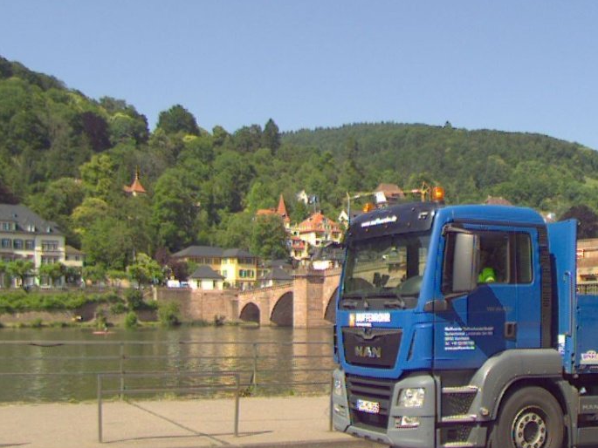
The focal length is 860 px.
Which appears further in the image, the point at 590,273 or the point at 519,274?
the point at 590,273

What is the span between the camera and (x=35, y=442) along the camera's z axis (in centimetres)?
1051

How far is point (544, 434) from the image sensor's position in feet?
32.0

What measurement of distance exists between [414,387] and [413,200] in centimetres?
205

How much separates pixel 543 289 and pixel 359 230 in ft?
7.89

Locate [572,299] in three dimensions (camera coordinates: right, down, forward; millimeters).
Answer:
(3230, 850, 10036)

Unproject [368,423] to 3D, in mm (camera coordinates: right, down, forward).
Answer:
(844, 2302, 10143)

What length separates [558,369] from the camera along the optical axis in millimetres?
9929

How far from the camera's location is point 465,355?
31.0 feet

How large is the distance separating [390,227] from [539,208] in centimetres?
175

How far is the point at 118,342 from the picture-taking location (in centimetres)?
1564

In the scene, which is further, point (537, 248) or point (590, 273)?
point (590, 273)

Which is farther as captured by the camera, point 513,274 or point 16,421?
point 16,421

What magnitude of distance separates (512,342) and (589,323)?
116cm

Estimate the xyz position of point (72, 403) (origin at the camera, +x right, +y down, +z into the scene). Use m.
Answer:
(-3.73, 2.84, 14.08)

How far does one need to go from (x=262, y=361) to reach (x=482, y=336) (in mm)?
7970

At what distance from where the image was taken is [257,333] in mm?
16913

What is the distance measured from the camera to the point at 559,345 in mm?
10093

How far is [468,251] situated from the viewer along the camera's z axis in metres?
9.18

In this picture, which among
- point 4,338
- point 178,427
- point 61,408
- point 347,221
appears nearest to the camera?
point 347,221

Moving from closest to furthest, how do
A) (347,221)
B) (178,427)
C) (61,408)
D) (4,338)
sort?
(347,221)
(178,427)
(61,408)
(4,338)

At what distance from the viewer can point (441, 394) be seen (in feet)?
31.1

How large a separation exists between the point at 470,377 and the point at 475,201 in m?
1.92
